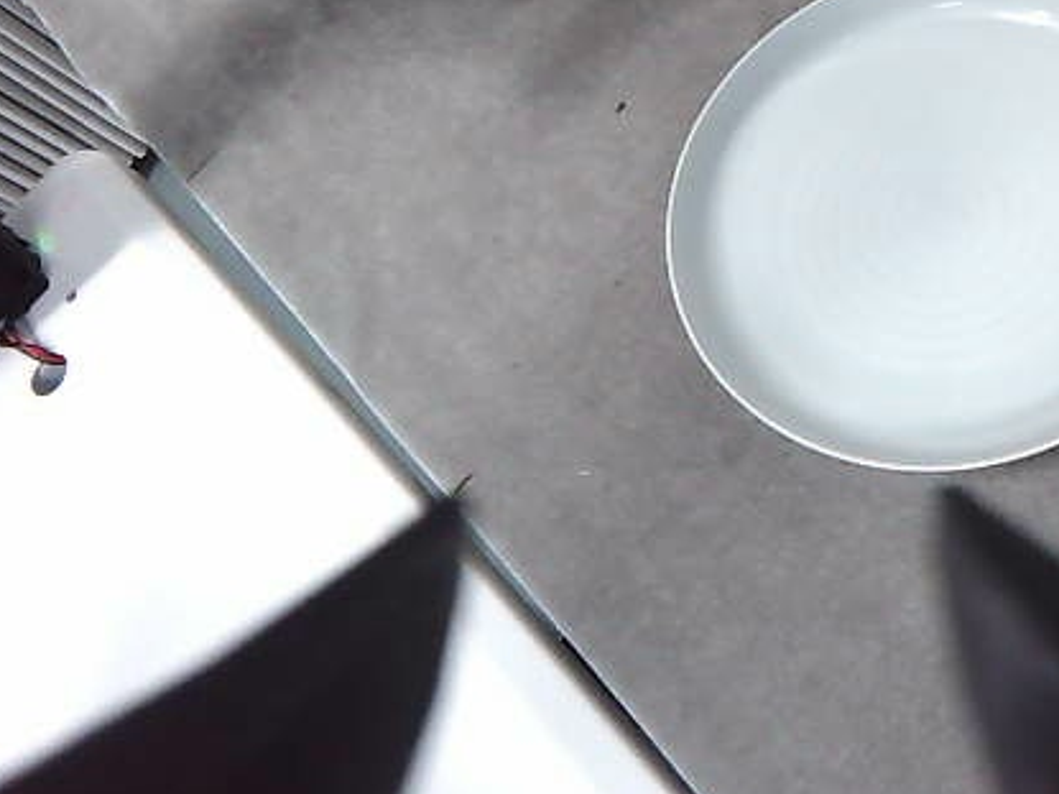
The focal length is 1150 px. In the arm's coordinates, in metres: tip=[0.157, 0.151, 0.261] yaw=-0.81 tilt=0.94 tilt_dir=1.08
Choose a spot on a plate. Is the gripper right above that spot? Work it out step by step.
Plate: pixel (958, 210)
Going straight down, the gripper lands at: (1027, 751)
Gap right in the picture: about 0.000 m
Gap up in the picture: about 0.167 m
Picture right, in the arm's axes = (cos(yaw), sin(yaw)) = (cos(-0.81), sin(-0.81)) = (0.689, -0.724)
Picture up, in the arm's axes = (-sin(yaw), cos(yaw)) = (0.724, 0.689)
Move = gap right * picture right + gap up * picture up = 0.000 * (0.689, -0.724) + 0.167 * (0.724, 0.689) = (0.121, 0.115) m
New position = tip + move = (0.157, 0.151) + (0.121, 0.115) = (0.278, 0.266) m
Length of the move = sqrt(0.121^2 + 0.115^2) = 0.167 m
Lined up (within 0.02 m)? 0.167 >= 0.02, so no
